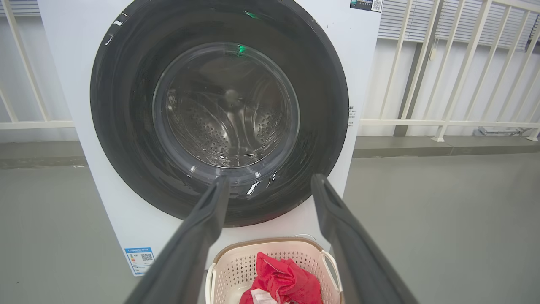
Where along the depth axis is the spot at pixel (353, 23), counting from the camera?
385 millimetres from the camera.
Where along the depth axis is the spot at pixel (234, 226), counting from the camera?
480 millimetres from the camera.
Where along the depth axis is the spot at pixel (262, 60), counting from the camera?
373 millimetres from the camera.
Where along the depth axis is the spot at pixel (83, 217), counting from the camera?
773 millimetres from the camera.
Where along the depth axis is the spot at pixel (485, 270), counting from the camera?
608 millimetres from the camera.
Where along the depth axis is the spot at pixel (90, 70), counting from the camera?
339 millimetres from the camera.
